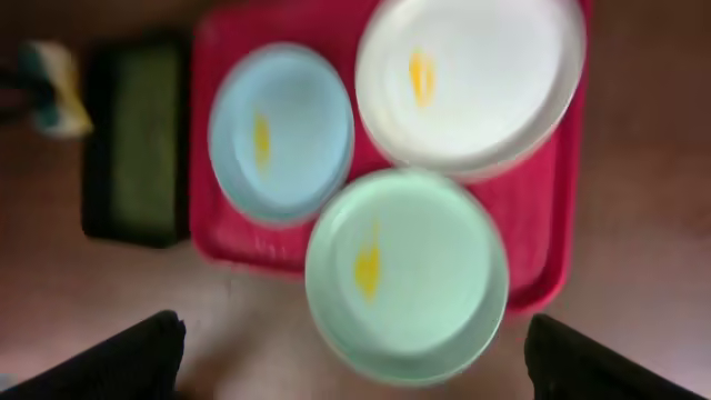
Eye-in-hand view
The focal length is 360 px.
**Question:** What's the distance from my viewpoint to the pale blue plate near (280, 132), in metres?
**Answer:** 0.417 m.

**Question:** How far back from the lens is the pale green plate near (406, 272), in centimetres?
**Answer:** 34.1 cm.

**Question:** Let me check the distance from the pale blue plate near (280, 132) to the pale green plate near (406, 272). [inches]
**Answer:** 8.4 in.

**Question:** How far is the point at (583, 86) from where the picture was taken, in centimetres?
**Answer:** 30.0 cm.

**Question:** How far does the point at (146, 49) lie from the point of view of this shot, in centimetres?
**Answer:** 51.4 cm.

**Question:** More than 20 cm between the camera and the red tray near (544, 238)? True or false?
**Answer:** True.

